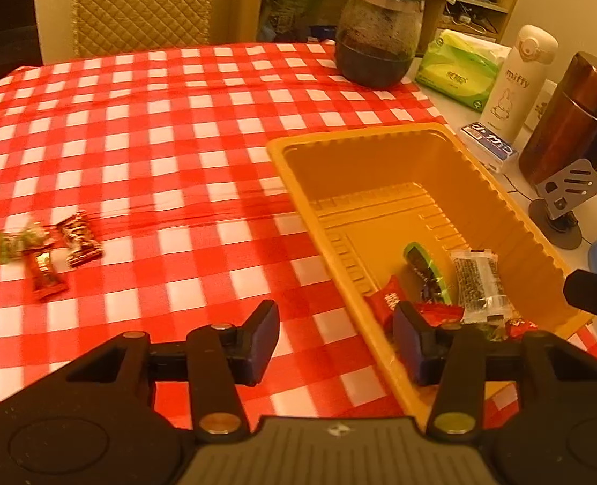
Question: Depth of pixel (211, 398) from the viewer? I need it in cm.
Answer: 7.2 cm

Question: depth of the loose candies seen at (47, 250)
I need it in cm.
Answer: 29.8 cm

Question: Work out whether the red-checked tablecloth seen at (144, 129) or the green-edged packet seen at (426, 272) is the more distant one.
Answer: the red-checked tablecloth

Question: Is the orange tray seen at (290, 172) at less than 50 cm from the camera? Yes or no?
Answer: yes

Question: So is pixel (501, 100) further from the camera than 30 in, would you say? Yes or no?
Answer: no

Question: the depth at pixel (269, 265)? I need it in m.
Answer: 0.347 m

